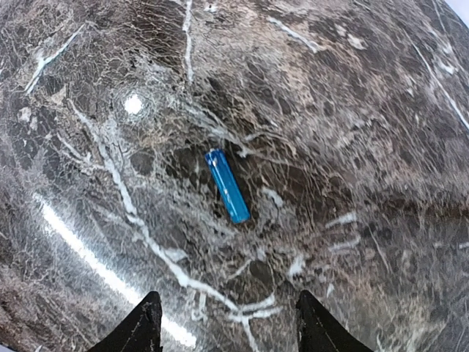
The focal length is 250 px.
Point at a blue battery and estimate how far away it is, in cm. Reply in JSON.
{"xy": [220, 170], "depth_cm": 13.8}
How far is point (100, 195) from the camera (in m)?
0.145
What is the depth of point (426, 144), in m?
0.151
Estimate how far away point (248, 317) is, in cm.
14.4
